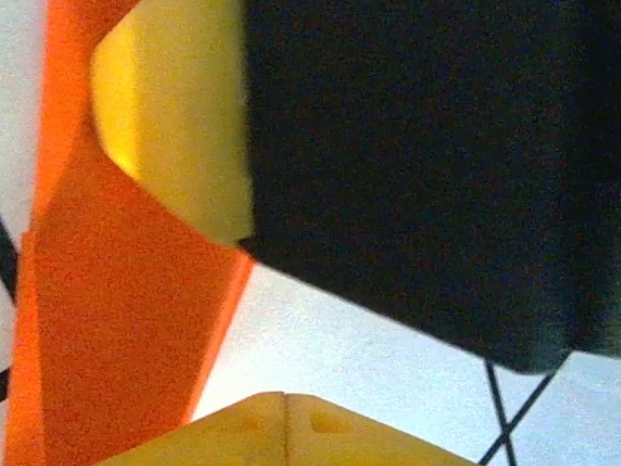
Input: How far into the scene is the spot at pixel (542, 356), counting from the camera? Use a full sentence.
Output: The spot at pixel (542, 356) is at a depth of 6.0cm.
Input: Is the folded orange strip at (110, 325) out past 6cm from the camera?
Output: Yes
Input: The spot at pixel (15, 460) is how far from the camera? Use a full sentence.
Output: From where the picture was taken, the spot at pixel (15, 460) is about 8.5cm away.
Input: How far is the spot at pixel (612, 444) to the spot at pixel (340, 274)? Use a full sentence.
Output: The actual distance between the spot at pixel (612, 444) and the spot at pixel (340, 274) is close to 22.5cm.
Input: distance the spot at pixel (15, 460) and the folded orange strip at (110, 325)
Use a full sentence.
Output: The vector from the spot at pixel (15, 460) to the folded orange strip at (110, 325) has a length of 2.4cm.
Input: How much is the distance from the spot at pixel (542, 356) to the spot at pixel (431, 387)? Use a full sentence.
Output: Taking depth into account, the spot at pixel (542, 356) and the spot at pixel (431, 387) are 9.8cm apart.
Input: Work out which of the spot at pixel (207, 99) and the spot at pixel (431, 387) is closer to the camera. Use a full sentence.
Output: Between the spot at pixel (207, 99) and the spot at pixel (431, 387), the lens is nearest to the spot at pixel (207, 99).
